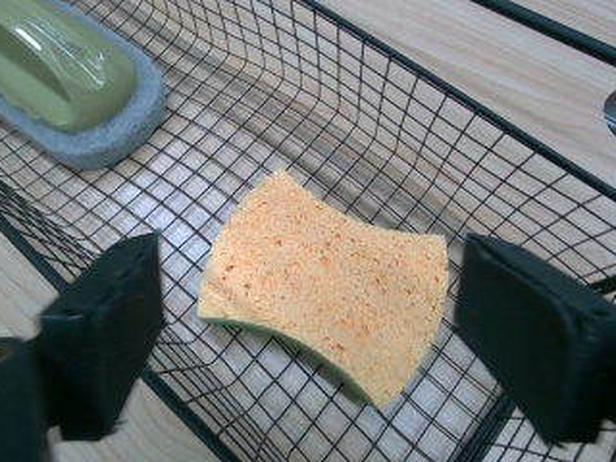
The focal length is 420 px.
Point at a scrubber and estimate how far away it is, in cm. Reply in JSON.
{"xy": [70, 83], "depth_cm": 20.5}
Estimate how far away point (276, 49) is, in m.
0.259
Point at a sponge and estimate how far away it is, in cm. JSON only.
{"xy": [328, 282], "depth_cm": 17.5}
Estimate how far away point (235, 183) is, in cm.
22.6
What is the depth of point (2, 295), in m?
0.211
